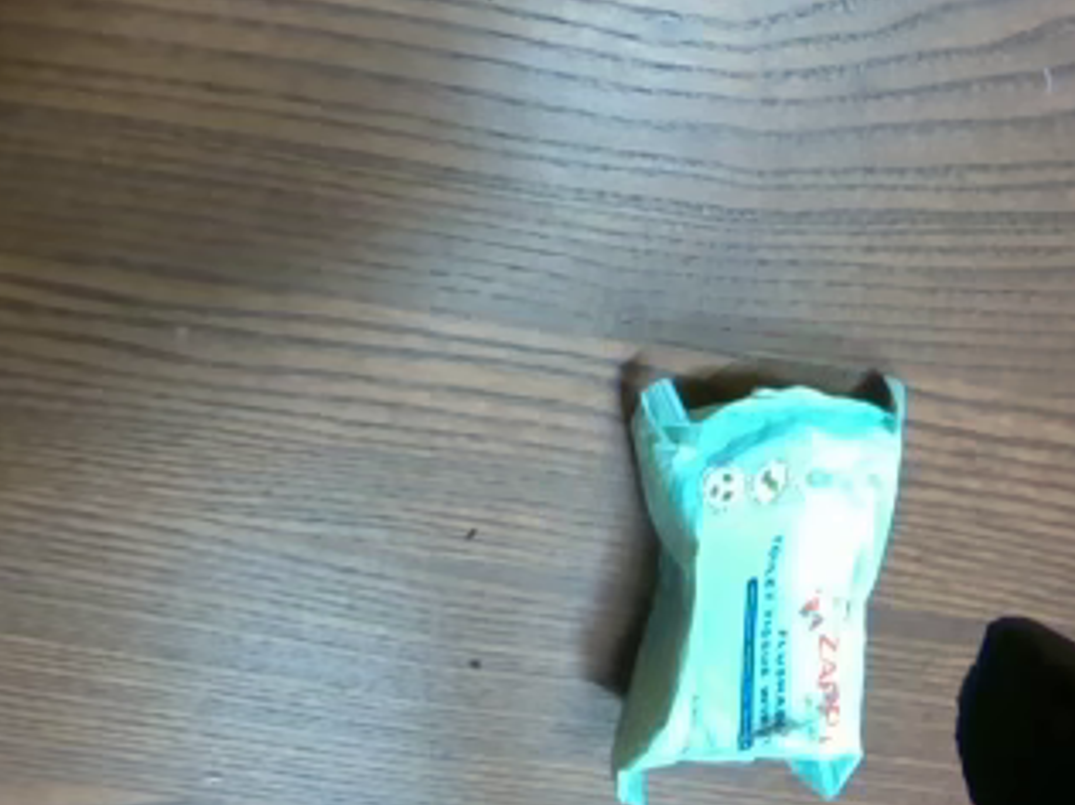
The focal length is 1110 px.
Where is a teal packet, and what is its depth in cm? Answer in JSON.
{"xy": [766, 469], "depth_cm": 28.6}
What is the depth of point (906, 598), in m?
0.326
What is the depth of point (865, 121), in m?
0.289
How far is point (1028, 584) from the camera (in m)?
0.327
